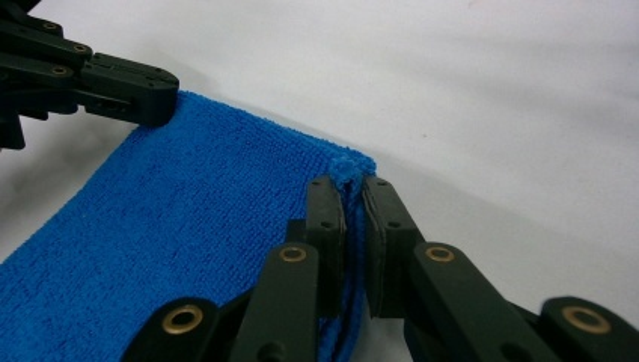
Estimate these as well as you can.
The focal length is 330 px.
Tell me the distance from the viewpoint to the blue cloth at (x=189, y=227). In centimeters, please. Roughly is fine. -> Approximately 12 cm.
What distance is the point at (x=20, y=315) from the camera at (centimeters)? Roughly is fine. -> Approximately 13 cm.
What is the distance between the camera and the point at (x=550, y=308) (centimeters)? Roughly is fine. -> Approximately 5 cm.
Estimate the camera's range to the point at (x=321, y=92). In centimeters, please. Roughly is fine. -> Approximately 15 cm.
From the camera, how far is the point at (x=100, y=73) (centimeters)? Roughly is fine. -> Approximately 15 cm.
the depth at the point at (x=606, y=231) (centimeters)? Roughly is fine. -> Approximately 9 cm.
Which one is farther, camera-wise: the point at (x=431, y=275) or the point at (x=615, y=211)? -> The point at (x=615, y=211).
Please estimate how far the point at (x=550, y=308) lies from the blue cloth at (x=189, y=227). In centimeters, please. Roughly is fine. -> Approximately 11 cm.
